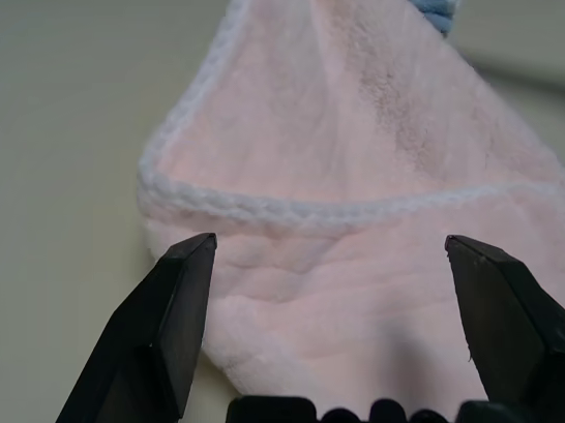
Query: what depth is the point at (46, 266) at
(Unit: inches)
Result: about 7.8 inches
Query: Is the towel at pixel (376, 158) nearer the camera than the point at (323, 369), or is it the reverse?
Result: the point at (323, 369)
Query: Along the viewing direction, how far away is the point at (22, 274)? (Unit: inches)
Result: about 7.6 inches
Query: distance from camera to the point at (33, 128)? (Unit: inches)
Result: about 11.8 inches
Query: For my depth test, please say which of the point at (363, 359) and the point at (169, 265) is the farther object.
Result: the point at (363, 359)
Query: I want to know how far the point at (27, 333) is from the camera. (Unit: inches)
Result: about 6.6 inches
Query: how far apart the towel at pixel (376, 158) and the point at (323, 369)
(Unit: inches)
Result: about 4.7 inches
Query: what is distance between the point at (22, 274) and the point at (363, 359)
(Unit: inches)
Result: about 6.3 inches
